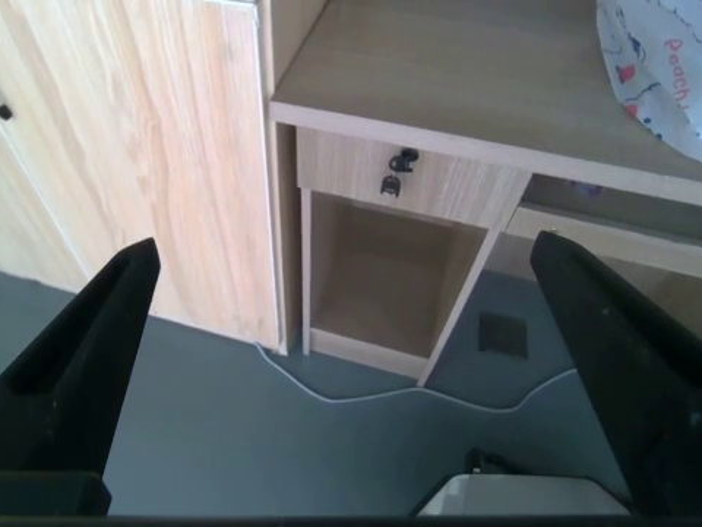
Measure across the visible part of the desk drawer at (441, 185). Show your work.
Real span ≈ 29.7 cm
Edges: (299, 158), (519, 201)
Span in pixels = √((519 - 299)² + (201 - 158)²) = 224 px
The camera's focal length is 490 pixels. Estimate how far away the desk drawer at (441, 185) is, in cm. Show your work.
Distance from the camera = focal length × real span / span in pixels = 490 × 29.7 / 224 = 65.0 cm
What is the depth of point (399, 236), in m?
1.234
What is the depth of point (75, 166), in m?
0.782
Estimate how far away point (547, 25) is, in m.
0.750
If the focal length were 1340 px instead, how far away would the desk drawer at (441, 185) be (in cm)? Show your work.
Distance from the camera = focal length × real span / span in pixels = 1340 × 29.7 / 224 = 177.7 cm
